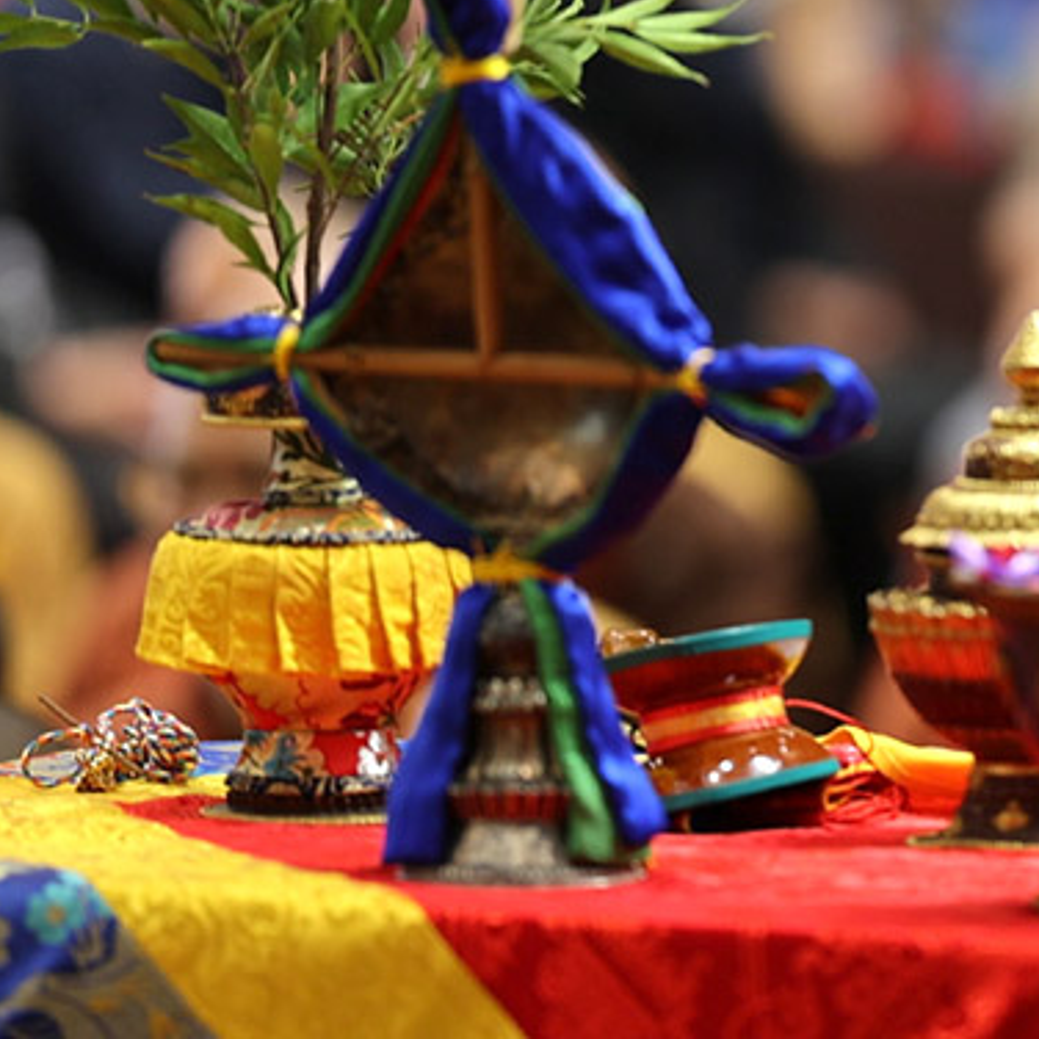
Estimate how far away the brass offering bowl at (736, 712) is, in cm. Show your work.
Opposite edges: (705, 631), (746, 830)
True span ≈ 7.4 cm
Span in the image = √((746 − 705)² + (830 − 631)²) = 203 px
Focal length ≈ 9730 px
Distance = focal length × true span / span in the image = 9730 × 7.4 / 203 = 354.7 cm
